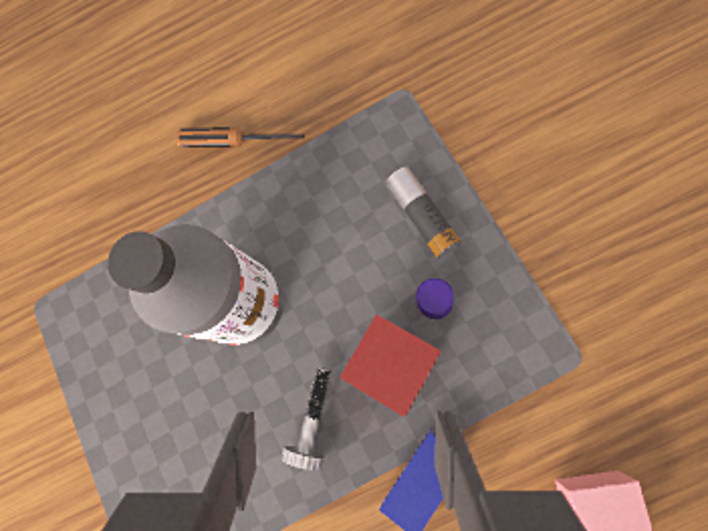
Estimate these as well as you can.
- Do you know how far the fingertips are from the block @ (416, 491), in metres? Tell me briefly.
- Straight-line range from the fingertips to the block @ (416, 491): 0.250 metres.
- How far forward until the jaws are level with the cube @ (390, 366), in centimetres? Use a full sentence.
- Along the tool axis, the cube @ (390, 366) sits beyond the tool tip by 21.3 centimetres.
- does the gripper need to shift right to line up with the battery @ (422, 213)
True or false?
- true
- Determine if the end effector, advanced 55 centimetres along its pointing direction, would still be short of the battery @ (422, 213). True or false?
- false
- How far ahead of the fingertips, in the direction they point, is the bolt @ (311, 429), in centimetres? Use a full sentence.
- Looking down the gripper's axis, the fingertips are behind the bolt @ (311, 429) by 23.0 centimetres.
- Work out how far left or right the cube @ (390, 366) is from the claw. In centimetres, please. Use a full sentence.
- The lateral move that lines the hand up with the cube @ (390, 366) is 2.7 centimetres to the right.
